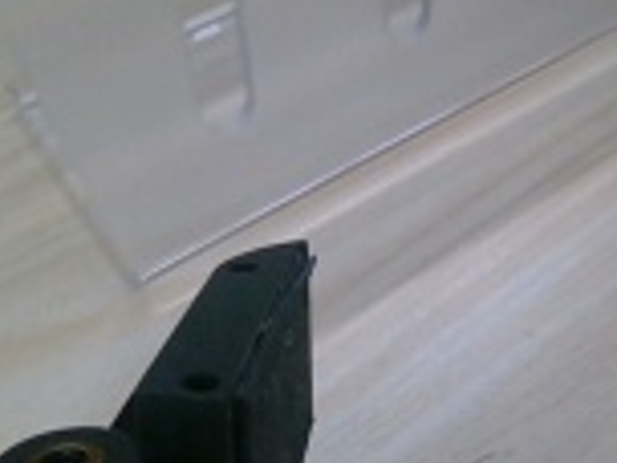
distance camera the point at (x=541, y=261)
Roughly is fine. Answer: Maybe 17 centimeters.
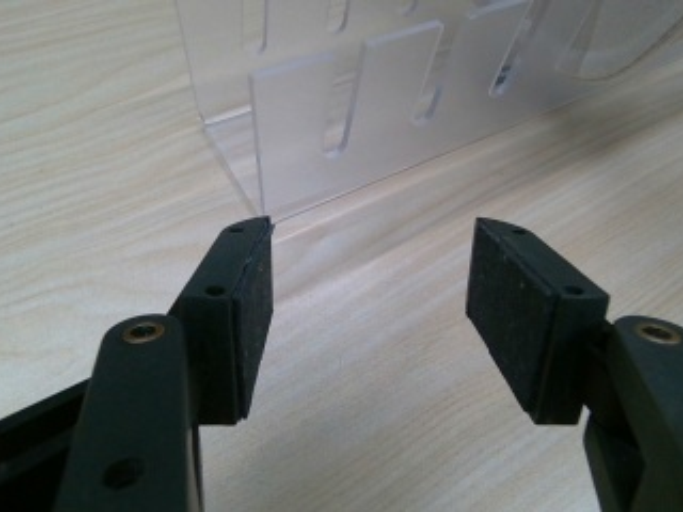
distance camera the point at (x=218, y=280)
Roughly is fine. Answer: Maybe 8 centimeters.
